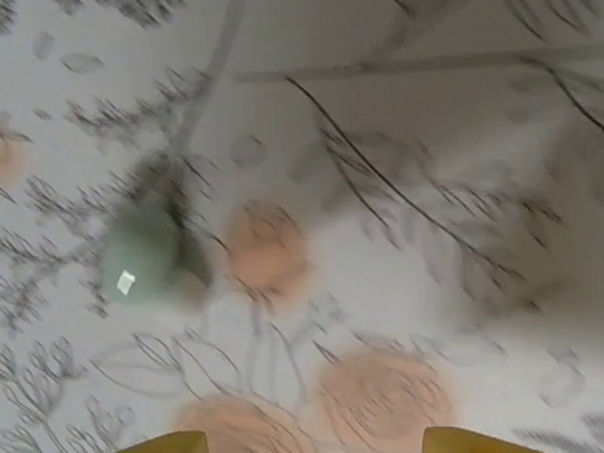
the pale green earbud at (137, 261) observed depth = 0.115 m.
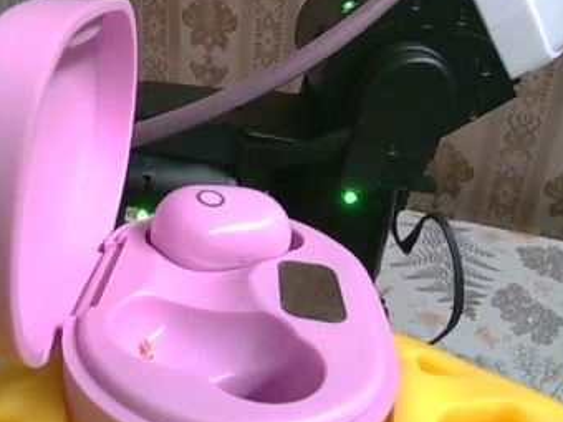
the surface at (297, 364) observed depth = 0.080 m.
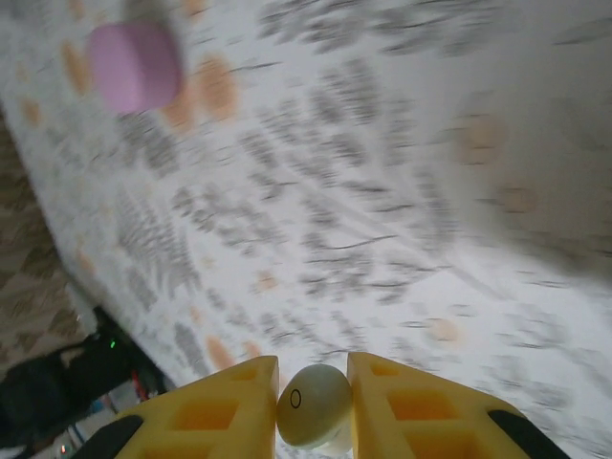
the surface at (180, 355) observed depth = 0.358 m.
